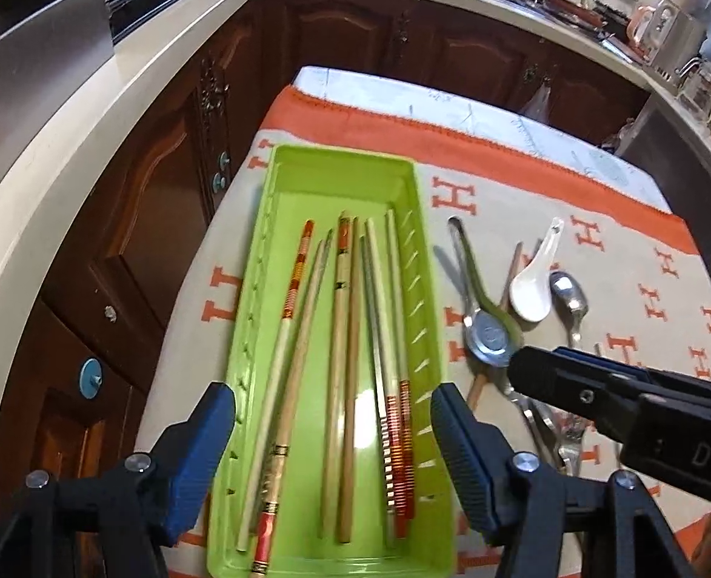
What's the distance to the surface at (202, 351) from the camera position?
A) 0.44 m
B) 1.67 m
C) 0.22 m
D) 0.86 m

C

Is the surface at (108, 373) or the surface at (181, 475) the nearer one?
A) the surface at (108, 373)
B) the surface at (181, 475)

B

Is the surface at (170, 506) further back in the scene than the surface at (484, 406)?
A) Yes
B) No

B

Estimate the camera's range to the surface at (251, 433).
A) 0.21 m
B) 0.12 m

A

